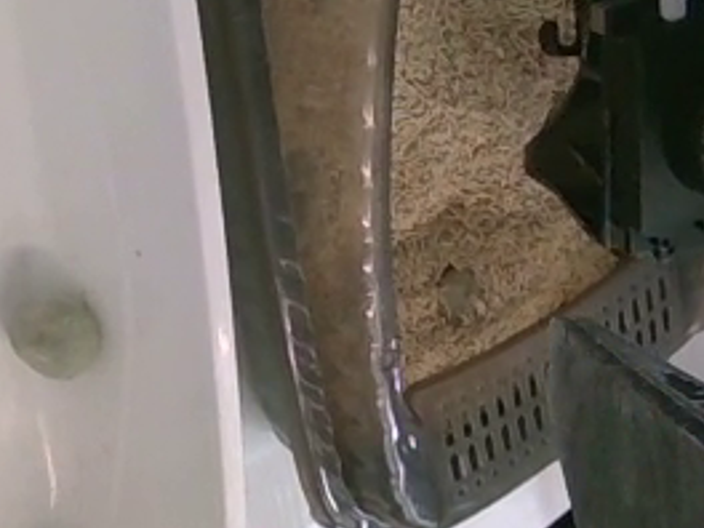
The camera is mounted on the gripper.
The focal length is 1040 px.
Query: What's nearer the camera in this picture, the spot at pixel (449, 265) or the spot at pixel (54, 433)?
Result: the spot at pixel (54, 433)
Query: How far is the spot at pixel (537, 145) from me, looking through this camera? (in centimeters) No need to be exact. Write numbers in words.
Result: forty-three centimetres
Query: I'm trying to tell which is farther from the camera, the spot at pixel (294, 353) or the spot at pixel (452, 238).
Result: the spot at pixel (452, 238)
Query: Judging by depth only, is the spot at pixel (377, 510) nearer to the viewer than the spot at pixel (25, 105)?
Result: no
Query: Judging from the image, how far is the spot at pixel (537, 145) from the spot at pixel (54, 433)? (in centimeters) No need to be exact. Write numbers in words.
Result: twenty-two centimetres
